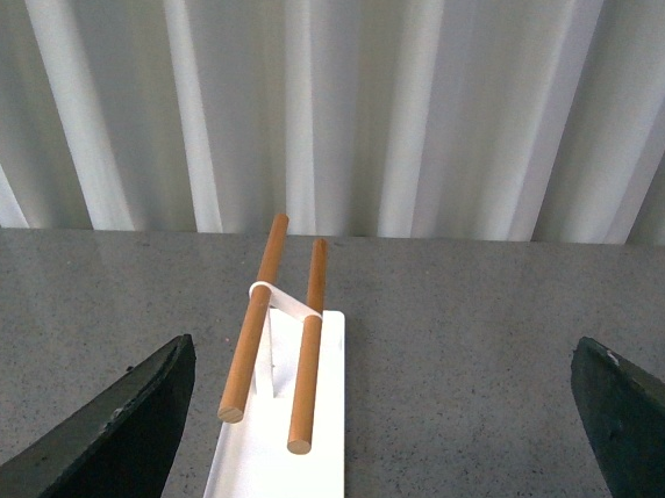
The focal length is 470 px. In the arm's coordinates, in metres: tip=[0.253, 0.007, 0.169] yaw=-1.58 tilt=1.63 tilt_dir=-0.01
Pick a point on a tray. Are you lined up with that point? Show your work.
Tray: pixel (280, 461)
Going straight down, the gripper lands: below the image
Error right in the image: about -0.048 m
Error up in the image: about 0.183 m
Image right, in the arm's axes = (cos(yaw), sin(yaw)) = (cos(-1.58), sin(-1.58)) = (-0.009, -1.000)
Image up, in the arm's axes = (-sin(yaw), cos(yaw)) = (1.000, -0.009)
Move = error right * image right + error up * image up = -0.048 * (-0.009, -1.000) + 0.183 * (1.000, -0.009) = (0.183, 0.046) m
Goal = tip + move = (0.253, 0.007) + (0.183, 0.046) = (0.436, 0.053) m
Distance to move = sqrt(0.183^2 + 0.046^2) = 0.189 m
Lined up (within 0.02 m)? 0.189 >= 0.02, so no
